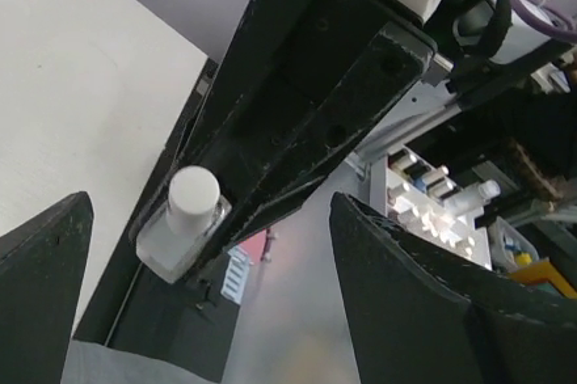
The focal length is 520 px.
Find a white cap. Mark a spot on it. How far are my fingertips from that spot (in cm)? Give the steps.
Where the fingertips would meet: pixel (209, 203), depth ≈ 14.9 cm
White cap: pixel (193, 188), depth ≈ 16.2 cm
Ahead = object depth − fingertip depth = 16.2 − 14.9 = 1.3 cm
Right of the fingertips ≈ -0.5 cm
Down from the fingertips ≈ -0.3 cm
Total distance = √(ahead² + right² + down²) = √(1.3² + (-0.5)² + (-0.3)²) = 1.4 cm
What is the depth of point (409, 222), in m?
0.818
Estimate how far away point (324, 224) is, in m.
0.778
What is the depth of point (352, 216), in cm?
12.6
